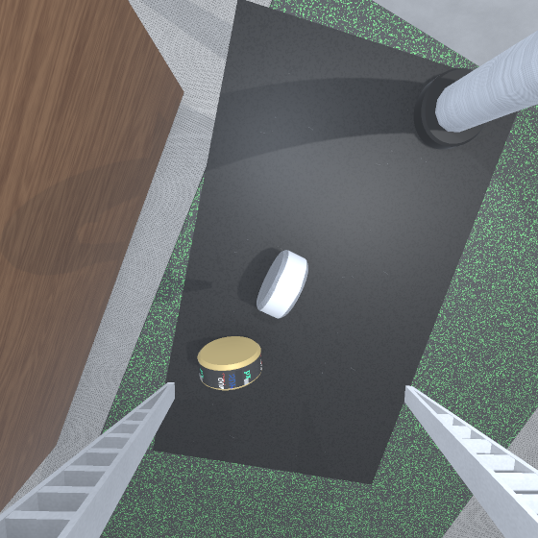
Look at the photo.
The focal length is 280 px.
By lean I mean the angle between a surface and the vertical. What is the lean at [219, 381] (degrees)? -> 76
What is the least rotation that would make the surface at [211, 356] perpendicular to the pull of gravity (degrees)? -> 90
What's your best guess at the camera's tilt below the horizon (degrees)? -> 77
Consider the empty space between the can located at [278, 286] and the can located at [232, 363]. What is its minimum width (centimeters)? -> 5.1
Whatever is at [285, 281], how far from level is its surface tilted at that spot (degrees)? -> 19
